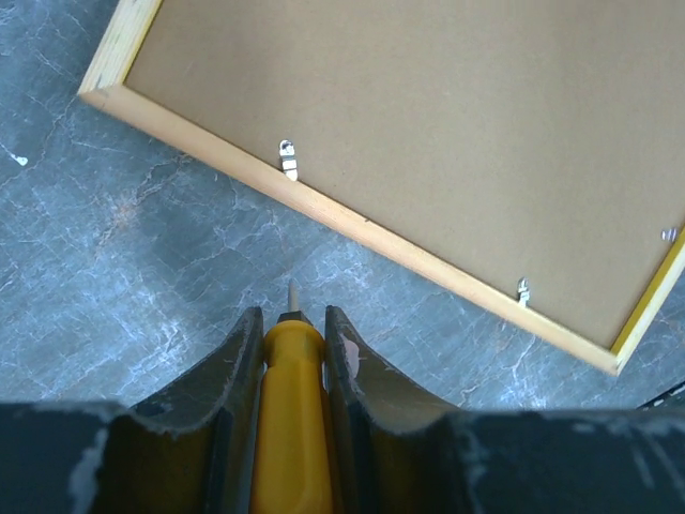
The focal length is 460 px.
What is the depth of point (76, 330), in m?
0.264
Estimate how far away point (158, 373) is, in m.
0.284
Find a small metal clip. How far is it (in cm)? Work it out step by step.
Location: (288, 154)
Endpoints: (285, 140), (291, 179)
Apparent span = sqrt((291 - 285)^2 + (179 - 140)^2) = 39 px
Real span: about 2.2 cm
Depth = focal length * real span / apparent span = 460 * 2.2 / 39 = 25.9 cm
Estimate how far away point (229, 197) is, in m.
0.270
